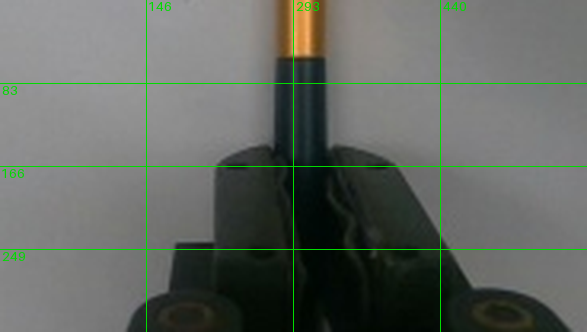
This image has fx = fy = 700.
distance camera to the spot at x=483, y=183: 111 millimetres
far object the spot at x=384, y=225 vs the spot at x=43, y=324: the spot at x=43, y=324
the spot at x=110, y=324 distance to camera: 114 millimetres
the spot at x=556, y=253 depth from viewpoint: 112 millimetres
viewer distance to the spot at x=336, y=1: 108 millimetres
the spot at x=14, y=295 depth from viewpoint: 113 millimetres
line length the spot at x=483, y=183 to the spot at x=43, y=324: 75 millimetres
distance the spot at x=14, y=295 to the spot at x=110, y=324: 17 millimetres
